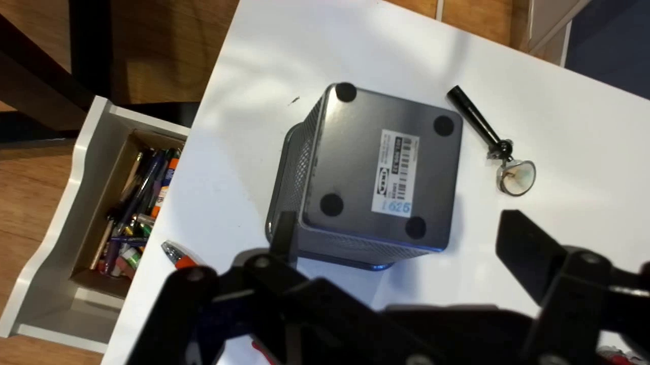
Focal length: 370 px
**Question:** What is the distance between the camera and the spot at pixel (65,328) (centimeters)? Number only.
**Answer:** 49.7

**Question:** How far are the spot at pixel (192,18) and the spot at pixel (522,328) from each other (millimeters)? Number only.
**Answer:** 1183

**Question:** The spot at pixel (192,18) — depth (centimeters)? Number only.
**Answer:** 106.4

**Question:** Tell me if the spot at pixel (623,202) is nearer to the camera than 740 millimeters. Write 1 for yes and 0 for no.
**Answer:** 1

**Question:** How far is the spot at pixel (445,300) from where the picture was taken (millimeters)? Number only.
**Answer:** 273

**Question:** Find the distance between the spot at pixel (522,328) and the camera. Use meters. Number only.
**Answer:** 0.088

